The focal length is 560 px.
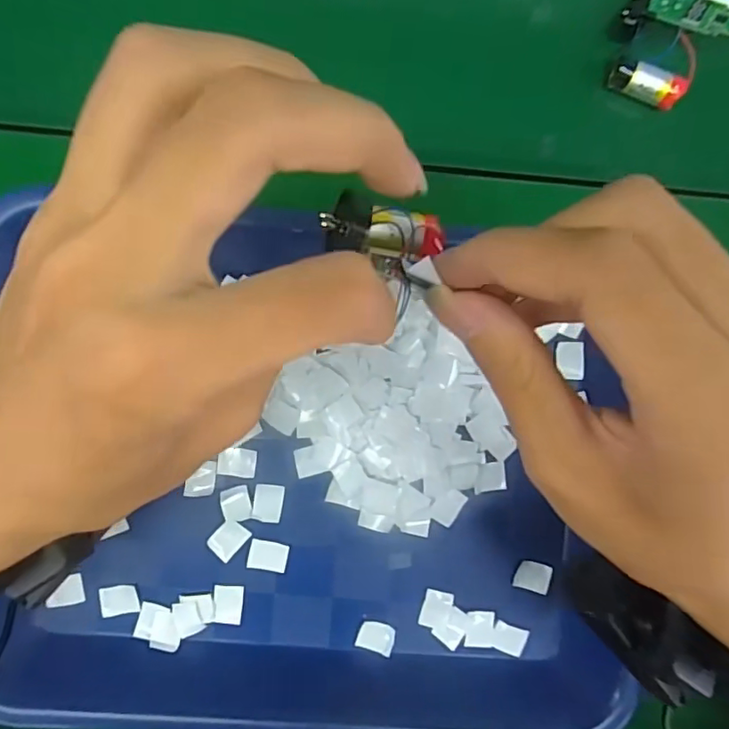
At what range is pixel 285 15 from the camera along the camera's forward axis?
30.2 cm

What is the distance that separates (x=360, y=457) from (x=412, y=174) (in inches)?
7.25

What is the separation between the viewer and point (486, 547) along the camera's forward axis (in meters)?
0.305

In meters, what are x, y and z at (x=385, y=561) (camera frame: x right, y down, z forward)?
(0.011, 0.106, 0.298)

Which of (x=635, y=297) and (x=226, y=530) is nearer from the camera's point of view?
(x=635, y=297)

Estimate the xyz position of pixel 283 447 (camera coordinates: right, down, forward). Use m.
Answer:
(-0.043, 0.044, 0.292)

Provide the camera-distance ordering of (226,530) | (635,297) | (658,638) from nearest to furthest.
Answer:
(635,297) < (658,638) < (226,530)

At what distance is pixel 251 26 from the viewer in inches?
11.82

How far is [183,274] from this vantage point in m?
0.110

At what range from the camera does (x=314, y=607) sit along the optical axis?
297 mm

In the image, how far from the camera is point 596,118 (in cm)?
31.7

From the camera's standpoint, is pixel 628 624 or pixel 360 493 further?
pixel 360 493

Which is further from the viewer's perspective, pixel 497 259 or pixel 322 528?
pixel 322 528

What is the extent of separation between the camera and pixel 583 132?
12.48 inches

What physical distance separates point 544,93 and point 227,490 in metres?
0.270

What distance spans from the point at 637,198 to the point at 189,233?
0.337 feet

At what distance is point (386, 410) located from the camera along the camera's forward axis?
0.293m

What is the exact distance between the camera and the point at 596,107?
0.316 metres

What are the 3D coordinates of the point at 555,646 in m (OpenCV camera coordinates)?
(0.103, 0.153, 0.305)

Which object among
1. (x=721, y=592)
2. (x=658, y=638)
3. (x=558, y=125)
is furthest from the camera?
(x=558, y=125)

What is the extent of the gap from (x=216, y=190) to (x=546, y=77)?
0.269 metres

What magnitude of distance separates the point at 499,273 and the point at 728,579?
0.109 m

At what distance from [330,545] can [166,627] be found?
9.6 centimetres
